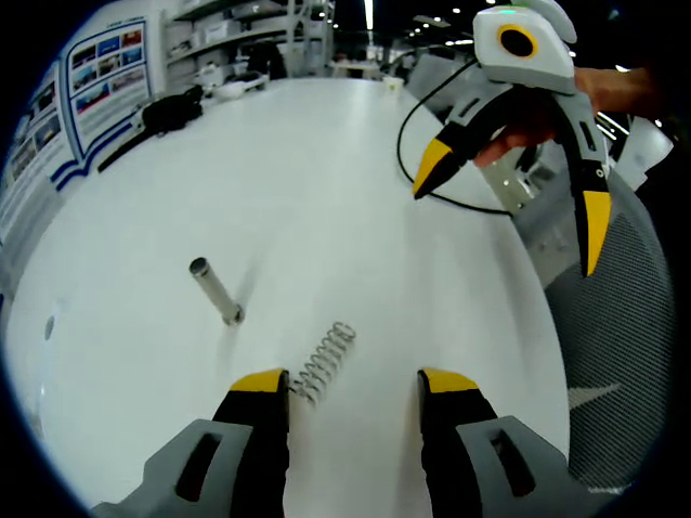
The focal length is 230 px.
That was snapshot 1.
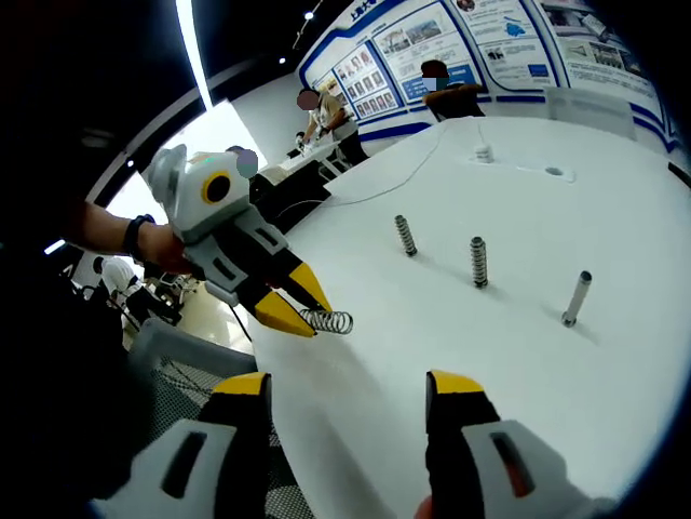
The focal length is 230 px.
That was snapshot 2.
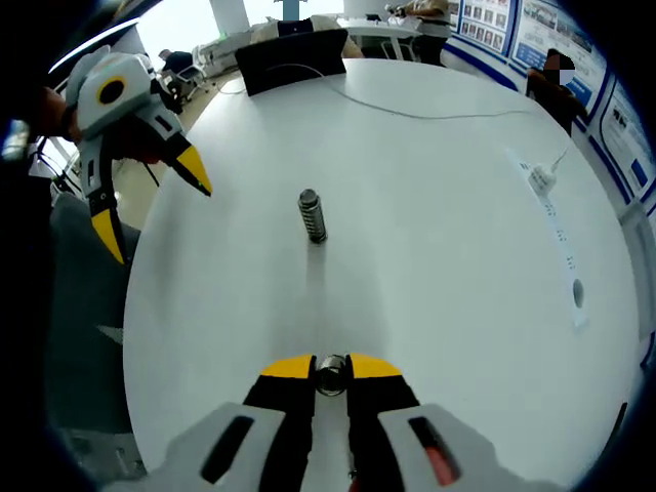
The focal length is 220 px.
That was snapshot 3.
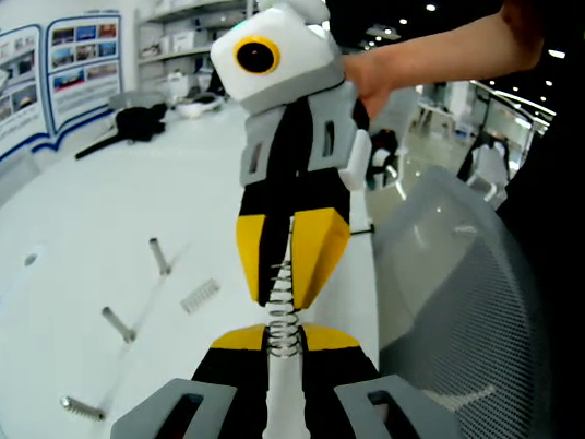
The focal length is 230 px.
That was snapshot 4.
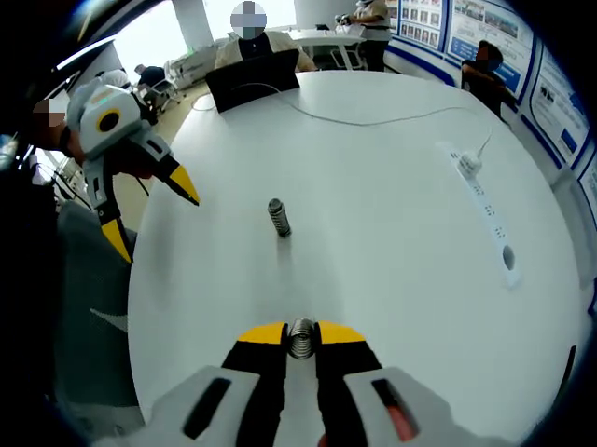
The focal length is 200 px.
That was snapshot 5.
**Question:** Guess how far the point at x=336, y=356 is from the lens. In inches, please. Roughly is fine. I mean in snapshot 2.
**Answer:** 9 in

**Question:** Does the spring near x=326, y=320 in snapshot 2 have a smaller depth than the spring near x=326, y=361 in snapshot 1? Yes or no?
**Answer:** No

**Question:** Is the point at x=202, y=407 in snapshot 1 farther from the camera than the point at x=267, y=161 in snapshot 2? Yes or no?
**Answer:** No

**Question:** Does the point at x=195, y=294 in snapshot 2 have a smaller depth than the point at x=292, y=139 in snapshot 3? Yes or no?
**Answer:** No

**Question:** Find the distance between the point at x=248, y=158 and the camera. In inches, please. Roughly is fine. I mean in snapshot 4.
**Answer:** 6 in

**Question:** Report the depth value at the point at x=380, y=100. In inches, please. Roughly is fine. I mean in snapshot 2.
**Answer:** 98 in

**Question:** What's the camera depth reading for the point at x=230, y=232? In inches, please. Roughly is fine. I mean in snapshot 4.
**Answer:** 14 in

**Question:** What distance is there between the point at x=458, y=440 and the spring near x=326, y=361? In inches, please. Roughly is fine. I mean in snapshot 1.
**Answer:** 4 in

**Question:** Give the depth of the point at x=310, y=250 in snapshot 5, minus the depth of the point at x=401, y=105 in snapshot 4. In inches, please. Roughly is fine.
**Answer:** -32 in

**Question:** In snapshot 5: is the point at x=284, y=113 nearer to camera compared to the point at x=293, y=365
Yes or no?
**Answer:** No

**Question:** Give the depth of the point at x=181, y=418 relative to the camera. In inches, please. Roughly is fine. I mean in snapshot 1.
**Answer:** 4 in

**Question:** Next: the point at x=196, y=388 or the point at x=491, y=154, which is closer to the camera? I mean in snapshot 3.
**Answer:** The point at x=196, y=388

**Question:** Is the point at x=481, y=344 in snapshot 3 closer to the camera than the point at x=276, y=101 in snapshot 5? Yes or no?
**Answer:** Yes

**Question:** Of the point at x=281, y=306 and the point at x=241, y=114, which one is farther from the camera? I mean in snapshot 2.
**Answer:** The point at x=241, y=114

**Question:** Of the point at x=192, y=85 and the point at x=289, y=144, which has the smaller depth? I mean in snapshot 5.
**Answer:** The point at x=289, y=144

